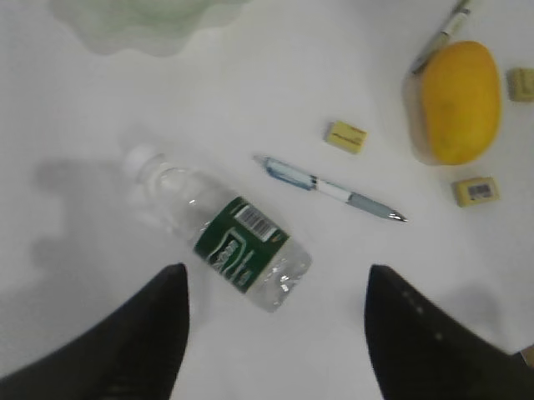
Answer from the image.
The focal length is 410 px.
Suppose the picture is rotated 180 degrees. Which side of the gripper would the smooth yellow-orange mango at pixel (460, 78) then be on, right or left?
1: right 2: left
2
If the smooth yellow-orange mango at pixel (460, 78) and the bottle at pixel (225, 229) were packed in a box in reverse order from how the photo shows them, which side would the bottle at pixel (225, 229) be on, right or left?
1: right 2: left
1
